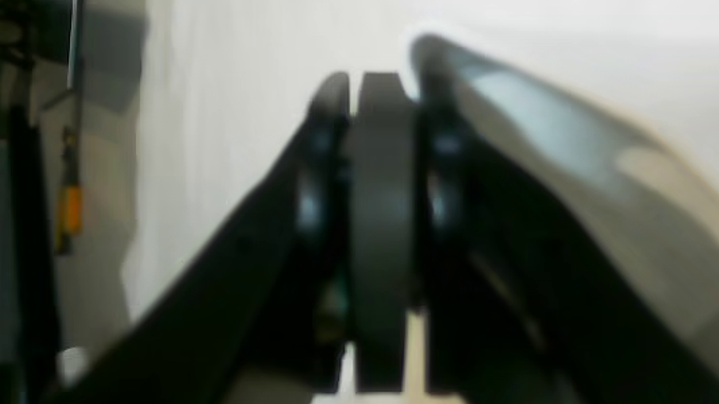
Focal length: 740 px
- Tell me: the point at x=372, y=151 or the point at x=638, y=342, which is nearer the camera?
- The point at x=638, y=342
- What is the distance between the point at x=16, y=47 and the point at x=638, y=342, measured point to point? Roughly is fine.
- ~123 cm
- Depth estimate for the point at x=26, y=317, please. Roughly is fine.
- ~83 cm
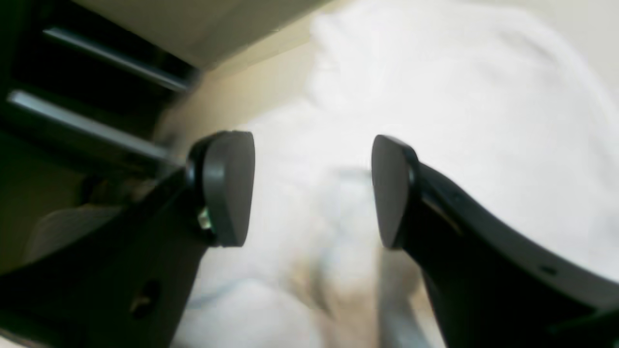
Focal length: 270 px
- Tell me: the point at x=429, y=25 or the point at x=527, y=137, which is nearer the camera?
- The point at x=527, y=137
- What is the distance between the point at x=429, y=25 and the point at x=607, y=231, measured point to point? Roughly is fine.
- ~23 cm
- Depth estimate for the point at x=33, y=241, please. Roughly is fine.
- ~115 cm
